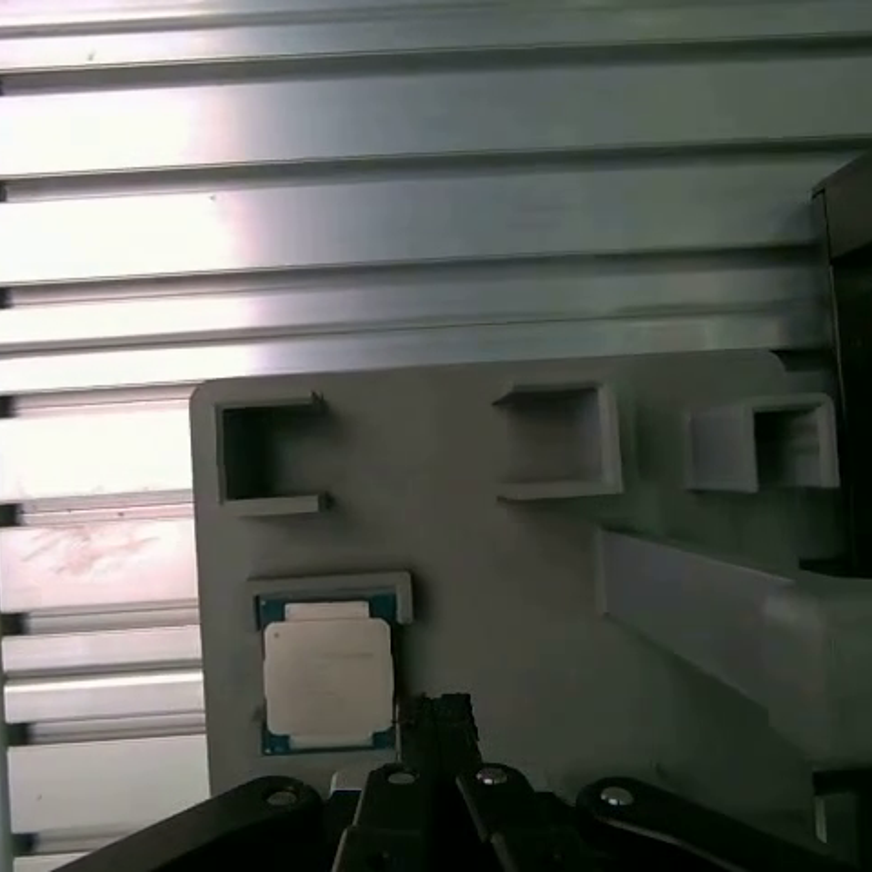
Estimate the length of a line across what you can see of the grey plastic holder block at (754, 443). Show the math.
Real size ≈ 4.6 cm
Opposite edges: (687, 447), (834, 440)
Apparent size = √((834 − 687)² + (447 − 440)²) = 147 px
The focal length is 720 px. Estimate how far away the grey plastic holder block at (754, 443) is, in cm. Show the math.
Depth = focal length × real size ÷ apparent size = 720 × 4.6 ÷ 147 = 22.5 cm
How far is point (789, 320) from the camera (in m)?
0.27
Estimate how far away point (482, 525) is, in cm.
25.9
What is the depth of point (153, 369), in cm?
26.5
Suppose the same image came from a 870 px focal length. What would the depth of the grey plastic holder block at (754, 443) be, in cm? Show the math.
Depth = focal length × real size ÷ apparent size = 870 × 4.6 ÷ 147 = 27.2 cm
